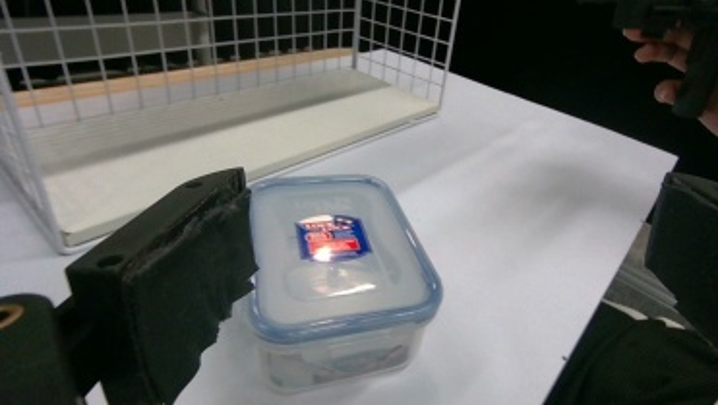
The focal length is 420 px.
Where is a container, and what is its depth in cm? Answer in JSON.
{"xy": [333, 268], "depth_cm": 20.7}
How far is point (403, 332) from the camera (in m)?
0.195
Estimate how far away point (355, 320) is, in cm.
18.4
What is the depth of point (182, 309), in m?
0.068
